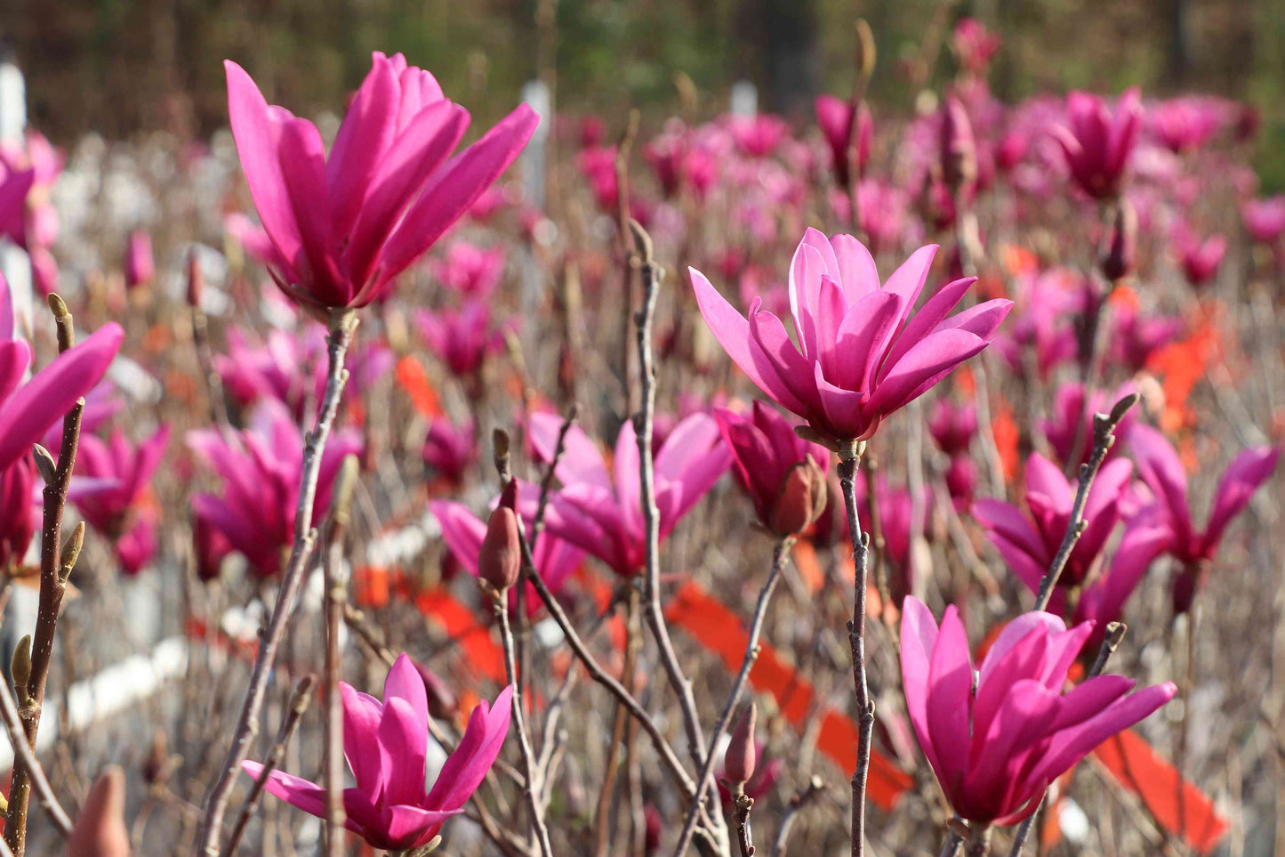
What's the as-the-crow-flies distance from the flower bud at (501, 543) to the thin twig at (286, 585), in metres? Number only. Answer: 0.118
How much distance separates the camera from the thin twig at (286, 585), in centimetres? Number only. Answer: 51.6
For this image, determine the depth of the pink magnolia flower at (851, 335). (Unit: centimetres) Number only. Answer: 59.7
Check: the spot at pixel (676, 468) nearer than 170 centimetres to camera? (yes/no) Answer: Yes.
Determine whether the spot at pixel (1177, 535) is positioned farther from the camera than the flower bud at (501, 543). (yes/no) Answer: Yes.
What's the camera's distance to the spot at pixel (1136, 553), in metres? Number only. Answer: 0.722
